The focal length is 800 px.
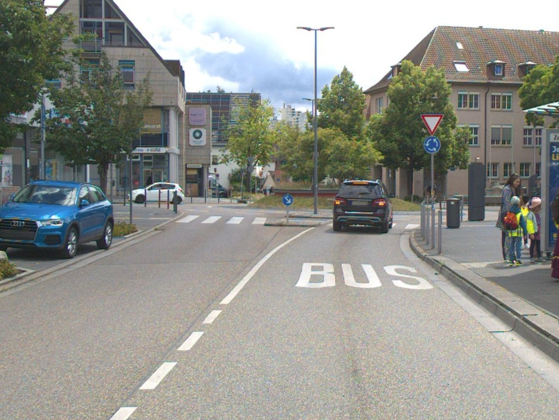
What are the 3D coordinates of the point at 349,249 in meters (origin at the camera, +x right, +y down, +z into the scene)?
(1.80, 0.96, 20.53)

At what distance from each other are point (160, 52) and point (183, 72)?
28.7 ft

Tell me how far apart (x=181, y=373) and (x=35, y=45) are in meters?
7.35

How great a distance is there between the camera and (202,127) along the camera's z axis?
7725 centimetres

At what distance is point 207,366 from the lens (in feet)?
23.2

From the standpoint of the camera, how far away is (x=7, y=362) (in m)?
7.44

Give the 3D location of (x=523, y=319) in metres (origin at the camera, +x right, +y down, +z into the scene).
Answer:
(2.73, 1.17, 8.82)

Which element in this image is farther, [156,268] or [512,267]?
[156,268]

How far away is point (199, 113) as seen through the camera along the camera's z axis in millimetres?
76936

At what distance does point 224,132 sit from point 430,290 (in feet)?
218

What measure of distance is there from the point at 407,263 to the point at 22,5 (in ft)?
29.0

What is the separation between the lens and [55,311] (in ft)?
34.6

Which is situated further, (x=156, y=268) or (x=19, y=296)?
(x=156, y=268)

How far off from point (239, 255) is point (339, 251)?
2704 mm

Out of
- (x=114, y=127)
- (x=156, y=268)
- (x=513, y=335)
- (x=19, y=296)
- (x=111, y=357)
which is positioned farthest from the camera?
(x=114, y=127)

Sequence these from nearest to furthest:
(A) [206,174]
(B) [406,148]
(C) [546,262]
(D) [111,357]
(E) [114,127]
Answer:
(D) [111,357] < (C) [546,262] < (E) [114,127] < (B) [406,148] < (A) [206,174]

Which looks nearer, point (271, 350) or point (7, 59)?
point (271, 350)

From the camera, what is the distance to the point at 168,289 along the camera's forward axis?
1241 cm

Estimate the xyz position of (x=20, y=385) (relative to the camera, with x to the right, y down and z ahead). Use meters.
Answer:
(-2.07, 1.33, 6.59)

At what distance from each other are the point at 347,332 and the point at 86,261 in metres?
10.5

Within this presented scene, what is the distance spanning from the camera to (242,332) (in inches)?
341

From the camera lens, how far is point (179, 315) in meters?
9.85

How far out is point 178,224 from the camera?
101ft
